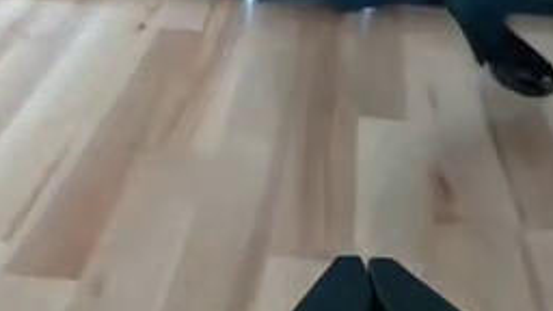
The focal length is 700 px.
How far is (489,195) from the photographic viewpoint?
41.1 cm

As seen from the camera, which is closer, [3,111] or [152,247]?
[152,247]

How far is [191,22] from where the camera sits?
603mm

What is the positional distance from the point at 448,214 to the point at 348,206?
0.057 metres

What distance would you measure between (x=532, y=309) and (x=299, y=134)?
190mm

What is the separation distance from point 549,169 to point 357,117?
131 millimetres

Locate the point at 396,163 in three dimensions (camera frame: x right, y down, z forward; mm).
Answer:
(76, 5, 437)

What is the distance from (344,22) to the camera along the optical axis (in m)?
0.614

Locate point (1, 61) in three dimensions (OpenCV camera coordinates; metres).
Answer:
(-0.204, -0.070, 0.532)

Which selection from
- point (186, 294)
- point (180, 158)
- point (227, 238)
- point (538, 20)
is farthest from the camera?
point (538, 20)

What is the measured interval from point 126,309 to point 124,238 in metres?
0.052

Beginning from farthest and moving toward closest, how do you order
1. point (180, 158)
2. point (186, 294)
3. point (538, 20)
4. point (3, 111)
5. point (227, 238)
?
point (538, 20) → point (3, 111) → point (180, 158) → point (227, 238) → point (186, 294)

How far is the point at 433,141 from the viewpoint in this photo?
457 mm

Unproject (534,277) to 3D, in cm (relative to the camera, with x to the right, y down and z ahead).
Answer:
(13.3, 6.3, 35.3)

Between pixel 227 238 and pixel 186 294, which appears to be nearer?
pixel 186 294

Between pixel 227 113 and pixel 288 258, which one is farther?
pixel 227 113

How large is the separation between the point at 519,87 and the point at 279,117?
0.179m

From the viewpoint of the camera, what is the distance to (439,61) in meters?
0.554

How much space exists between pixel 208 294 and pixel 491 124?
24.4 centimetres

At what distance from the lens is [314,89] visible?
0.512 m

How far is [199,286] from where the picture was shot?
34.5 cm

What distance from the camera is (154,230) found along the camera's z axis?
379 millimetres

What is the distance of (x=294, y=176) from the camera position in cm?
42.3
